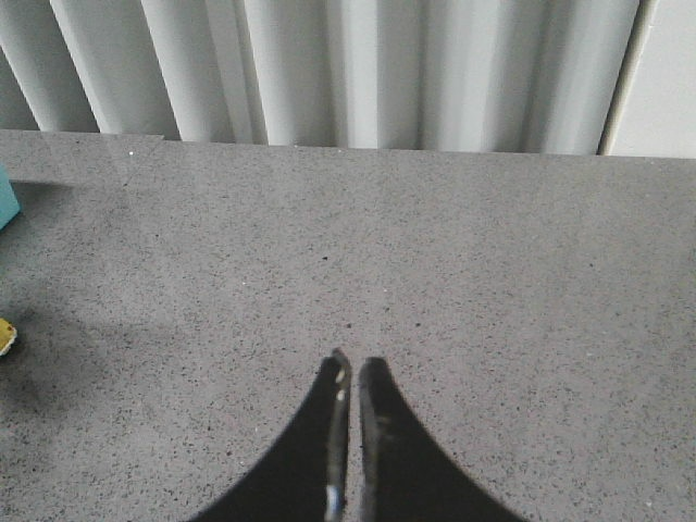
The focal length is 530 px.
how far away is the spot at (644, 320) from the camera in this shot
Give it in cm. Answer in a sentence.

The range from the camera to the spot at (644, 320) is 45.0 centimetres.

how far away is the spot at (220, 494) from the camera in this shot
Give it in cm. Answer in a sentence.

The range from the camera to the spot at (220, 494) is 35.9 centimetres.

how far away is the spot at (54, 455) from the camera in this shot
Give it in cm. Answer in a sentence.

The range from the camera to the spot at (54, 455) is 38.6 centimetres.

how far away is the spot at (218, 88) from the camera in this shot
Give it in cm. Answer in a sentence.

The range from the camera to the spot at (218, 88) is 69.0 centimetres.

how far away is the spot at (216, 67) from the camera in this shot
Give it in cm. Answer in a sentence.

The range from the camera to the spot at (216, 67) is 67.1 centimetres.

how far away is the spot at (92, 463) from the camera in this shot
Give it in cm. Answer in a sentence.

The range from the camera to the spot at (92, 463) is 37.9 centimetres.

